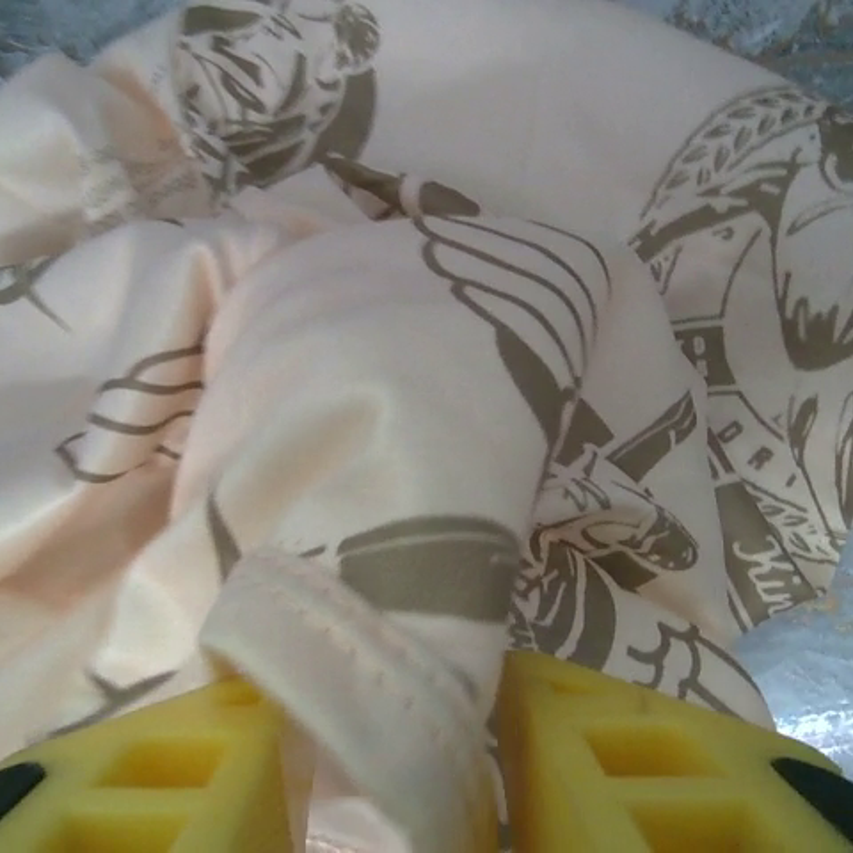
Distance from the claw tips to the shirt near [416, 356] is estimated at 45 millimeters.
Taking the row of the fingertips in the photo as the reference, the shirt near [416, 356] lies above it.
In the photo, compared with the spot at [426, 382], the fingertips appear lower.
